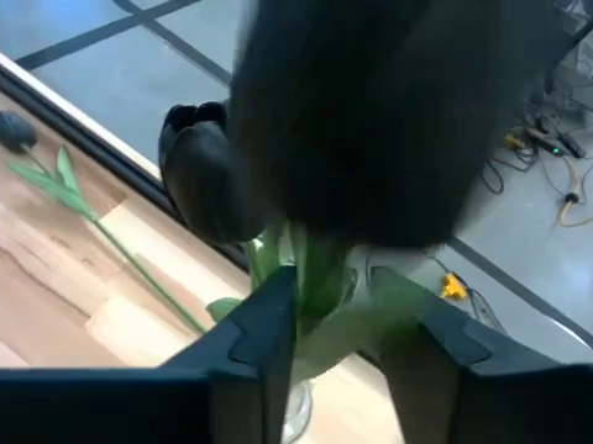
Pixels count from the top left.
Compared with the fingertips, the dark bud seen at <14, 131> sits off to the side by 30.6 cm left.
